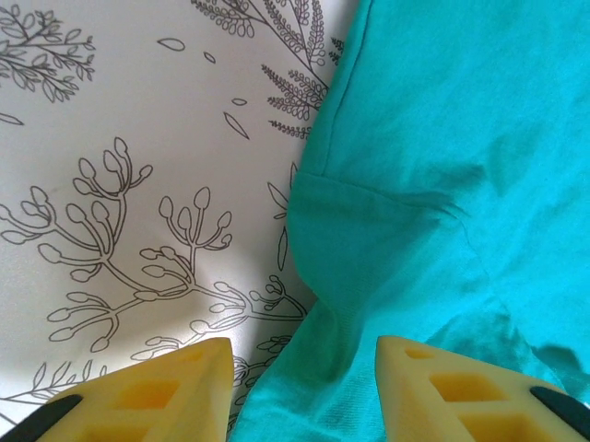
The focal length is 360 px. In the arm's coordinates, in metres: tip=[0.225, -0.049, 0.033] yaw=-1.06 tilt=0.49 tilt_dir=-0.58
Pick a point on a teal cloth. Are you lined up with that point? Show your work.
Teal cloth: pixel (439, 211)
Spot straight below the gripper: (274, 315)
Gap right in the picture ≈ 0.050 m
Gap up in the picture ≈ 0.032 m
Picture right, in the arm's axes = (cos(yaw), sin(yaw)) = (cos(-1.06), sin(-1.06)) = (0.489, -0.872)
Picture up, in the arm's axes = (-sin(yaw), cos(yaw)) = (0.872, 0.489)
Move = gap right × picture right + gap up × picture up = 0.050 × (0.489, -0.872) + 0.032 × (0.872, 0.489) = (0.052, -0.028) m
Goal = tip + move = (0.225, -0.049) + (0.052, -0.028) = (0.277, -0.077) m
Length of the move = √(0.052² + (-0.028)²) = 0.059 m
Lined up (within 0.02 m)? 0.059 ≥ 0.02, so no
